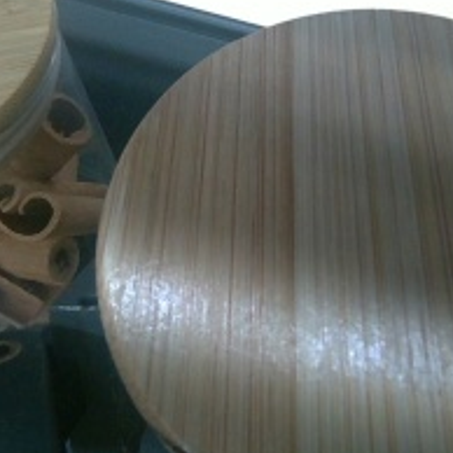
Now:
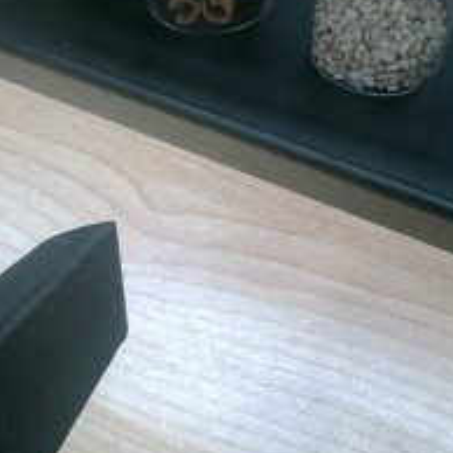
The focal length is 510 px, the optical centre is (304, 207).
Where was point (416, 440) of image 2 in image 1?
out of view
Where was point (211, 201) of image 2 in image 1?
out of view
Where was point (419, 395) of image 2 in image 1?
out of view
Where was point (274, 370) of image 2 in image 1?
out of view
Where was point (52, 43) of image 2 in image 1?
out of view
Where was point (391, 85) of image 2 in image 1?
hidden
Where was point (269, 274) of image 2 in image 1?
out of view
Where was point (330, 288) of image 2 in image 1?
out of view
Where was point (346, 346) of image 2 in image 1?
out of view
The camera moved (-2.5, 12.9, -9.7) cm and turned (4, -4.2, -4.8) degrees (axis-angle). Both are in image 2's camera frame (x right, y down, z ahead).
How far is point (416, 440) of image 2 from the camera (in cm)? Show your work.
Match in image 1: out of view, so can't triangulate
Depth ≈ 16.3 cm
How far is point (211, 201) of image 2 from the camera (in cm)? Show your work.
Match in image 1: out of view, so can't triangulate
Depth ≈ 21.0 cm
